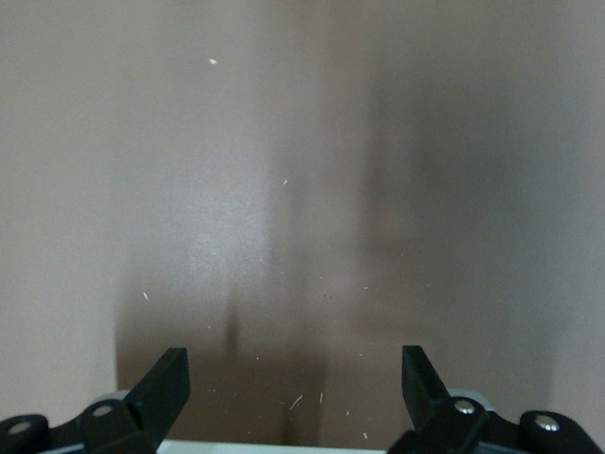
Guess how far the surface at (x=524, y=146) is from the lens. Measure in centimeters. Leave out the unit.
27.8
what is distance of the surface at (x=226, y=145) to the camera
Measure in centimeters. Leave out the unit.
28.0
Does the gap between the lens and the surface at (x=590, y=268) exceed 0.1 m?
Yes.
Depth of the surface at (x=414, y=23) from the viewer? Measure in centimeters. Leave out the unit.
26.9
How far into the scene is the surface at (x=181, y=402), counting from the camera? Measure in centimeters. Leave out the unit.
14.6
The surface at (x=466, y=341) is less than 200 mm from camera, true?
No.
